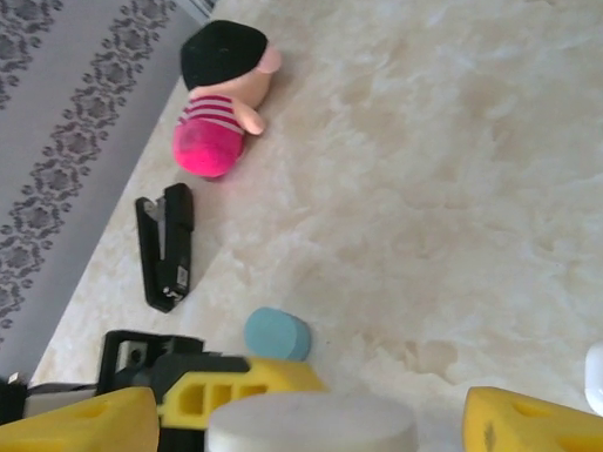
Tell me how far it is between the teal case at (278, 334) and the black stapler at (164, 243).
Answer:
0.203 m
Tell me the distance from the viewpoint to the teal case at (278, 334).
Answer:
0.377 m
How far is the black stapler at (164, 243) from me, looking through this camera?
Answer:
0.514 m
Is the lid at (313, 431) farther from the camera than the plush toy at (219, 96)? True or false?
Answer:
false
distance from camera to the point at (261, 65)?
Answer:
0.514 m
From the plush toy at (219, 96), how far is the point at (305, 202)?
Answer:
0.163 m
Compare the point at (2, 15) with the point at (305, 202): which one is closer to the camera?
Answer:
the point at (305, 202)
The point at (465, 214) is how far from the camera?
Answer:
0.350 m
